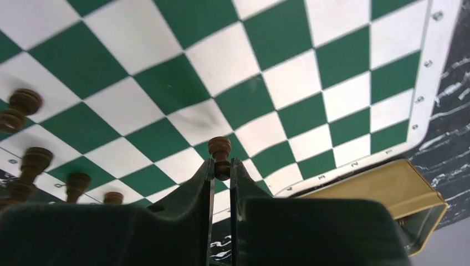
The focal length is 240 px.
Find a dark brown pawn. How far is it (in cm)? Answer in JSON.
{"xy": [78, 180], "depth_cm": 19.2}
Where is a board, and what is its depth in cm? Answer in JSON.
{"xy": [299, 77], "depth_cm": 16.7}
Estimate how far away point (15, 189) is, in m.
0.149
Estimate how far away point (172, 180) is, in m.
0.222
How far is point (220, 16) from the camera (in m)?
0.130
